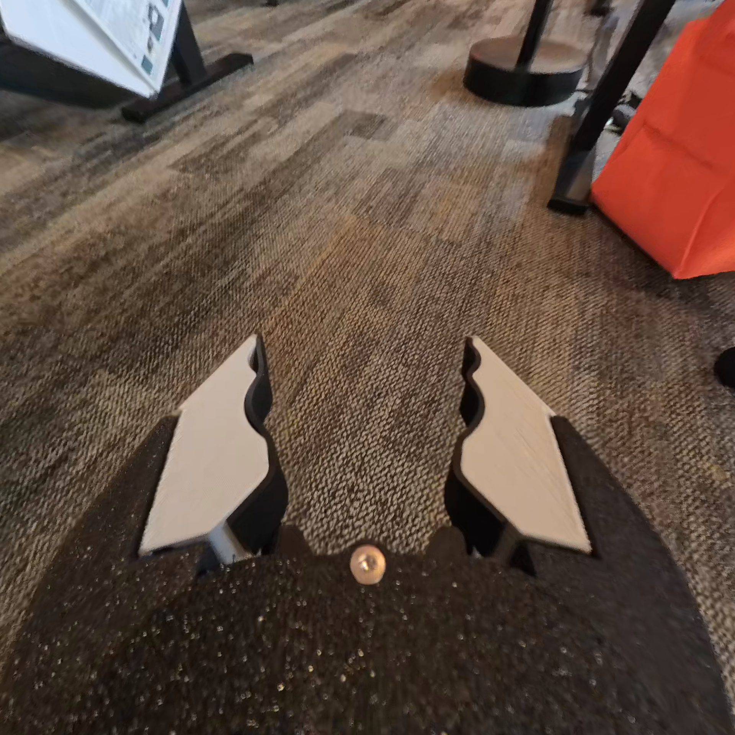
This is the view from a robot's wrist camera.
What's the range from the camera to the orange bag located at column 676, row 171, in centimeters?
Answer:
50.6
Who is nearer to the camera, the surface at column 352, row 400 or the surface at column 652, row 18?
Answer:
surface at column 352, row 400
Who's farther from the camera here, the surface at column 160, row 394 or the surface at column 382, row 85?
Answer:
surface at column 382, row 85
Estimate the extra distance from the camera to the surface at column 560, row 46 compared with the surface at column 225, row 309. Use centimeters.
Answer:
51.2
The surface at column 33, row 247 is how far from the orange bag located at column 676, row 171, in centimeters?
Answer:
117.3
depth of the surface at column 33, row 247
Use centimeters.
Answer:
60.7
